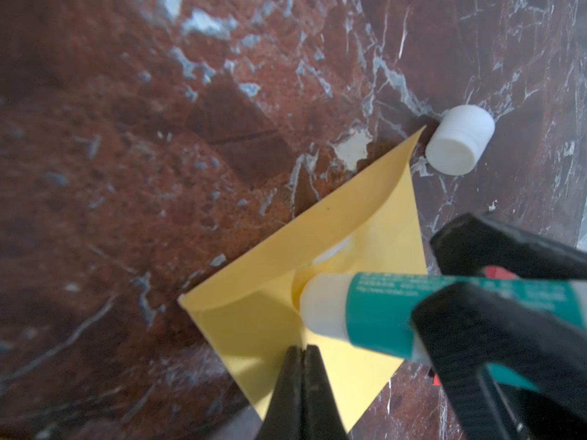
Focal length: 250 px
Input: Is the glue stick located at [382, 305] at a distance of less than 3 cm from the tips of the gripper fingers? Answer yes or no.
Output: No.
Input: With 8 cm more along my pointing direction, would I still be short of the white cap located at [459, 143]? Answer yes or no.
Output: No.
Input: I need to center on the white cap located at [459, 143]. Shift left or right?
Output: Should be right.
